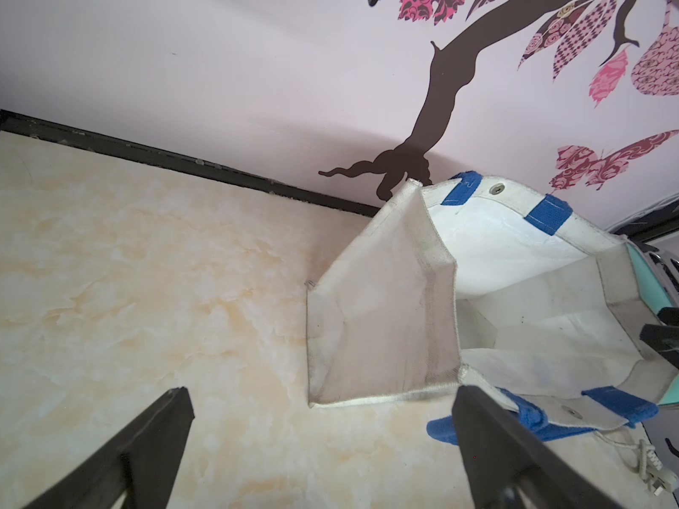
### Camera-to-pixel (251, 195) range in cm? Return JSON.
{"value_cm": 44.5}

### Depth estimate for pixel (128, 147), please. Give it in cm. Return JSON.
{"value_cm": 39.5}

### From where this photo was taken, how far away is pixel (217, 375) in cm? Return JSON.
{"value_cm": 32.7}

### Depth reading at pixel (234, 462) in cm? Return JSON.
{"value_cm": 30.3}

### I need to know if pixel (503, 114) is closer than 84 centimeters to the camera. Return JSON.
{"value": true}

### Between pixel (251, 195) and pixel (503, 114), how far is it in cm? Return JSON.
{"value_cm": 39.9}

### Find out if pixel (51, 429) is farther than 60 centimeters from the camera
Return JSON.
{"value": false}

